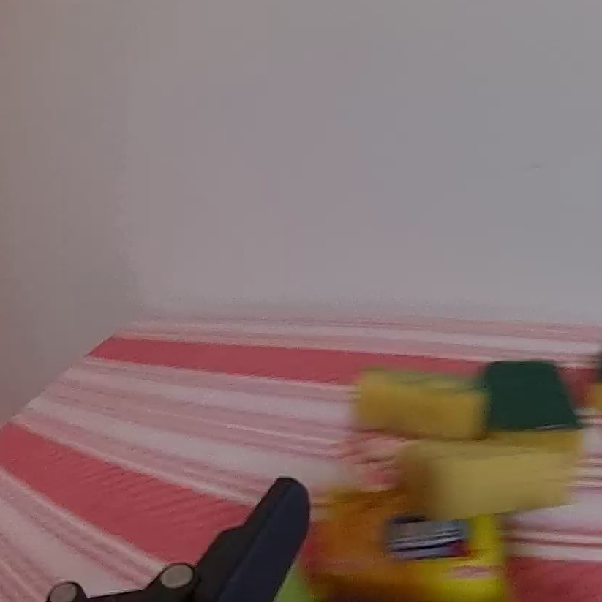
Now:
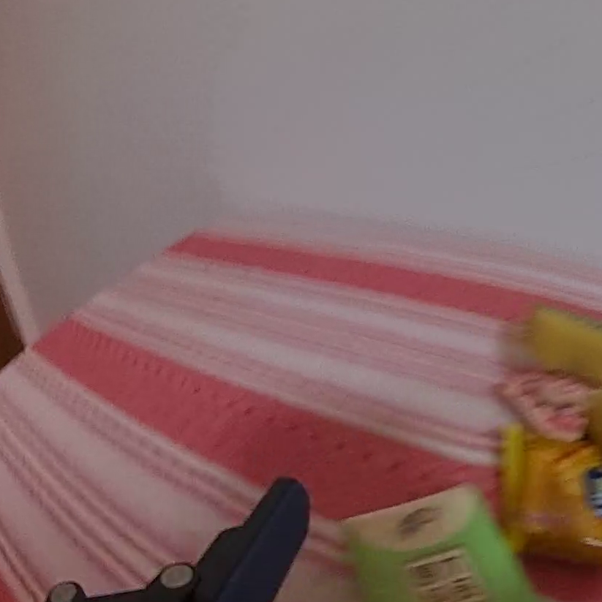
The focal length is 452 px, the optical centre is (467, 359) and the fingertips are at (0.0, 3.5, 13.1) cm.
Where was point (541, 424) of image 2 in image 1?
[362, 479]
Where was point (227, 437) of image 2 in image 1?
[126, 514]
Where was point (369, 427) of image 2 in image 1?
[232, 497]
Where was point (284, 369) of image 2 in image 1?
[172, 453]
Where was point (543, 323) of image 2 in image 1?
[363, 387]
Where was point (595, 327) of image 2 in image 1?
[413, 383]
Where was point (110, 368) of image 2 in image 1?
[41, 463]
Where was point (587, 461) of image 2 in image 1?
[392, 509]
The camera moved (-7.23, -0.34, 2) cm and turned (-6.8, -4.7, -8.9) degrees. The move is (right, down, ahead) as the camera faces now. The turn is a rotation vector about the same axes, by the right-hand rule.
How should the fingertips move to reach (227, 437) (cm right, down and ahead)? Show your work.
In image 1: (126, 514)
Lens distortion: too large to triangulate
Depth ≈ 19.8 cm
Right of the camera ≈ -11.8 cm
Down from the camera ≈ 3.8 cm
Offset = (right, down, depth) − fingertips = (-11.8, 3.8, 19.8) − (0.0, 3.5, 13.1) = (-11.8, 0.3, 6.7) cm
Would the fingertips close on that exact spot? no
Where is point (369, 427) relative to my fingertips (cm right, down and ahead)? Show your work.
In image 1: (232, 497)
Lens distortion: too large to triangulate
Depth ≈ 21.3 cm
Right of the camera = (x − centre x) × depth / focal length = (369 − 467) × 21.3 / 452 = -4.6 cm
Down from the camera = (y − centre y) × depth / focal length = (427 − 359) × 21.3 / 452 = 3.2 cm
Offset = (right, down, depth) − fingertips = (-4.6, 3.2, 21.3) − (0.0, 3.5, 13.1) = (-4.6, -0.3, 8.2) cm
Would the fingertips close on that exact spot? no
